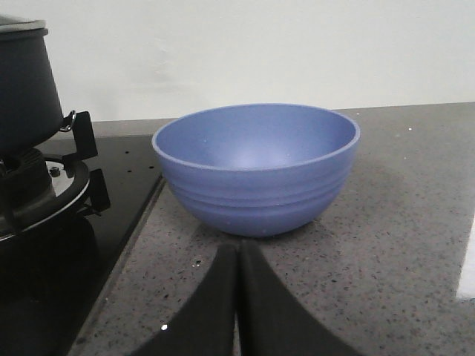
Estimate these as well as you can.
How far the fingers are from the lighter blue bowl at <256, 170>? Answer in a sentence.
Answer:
The fingertips are 9.0 cm from the lighter blue bowl at <256, 170>.
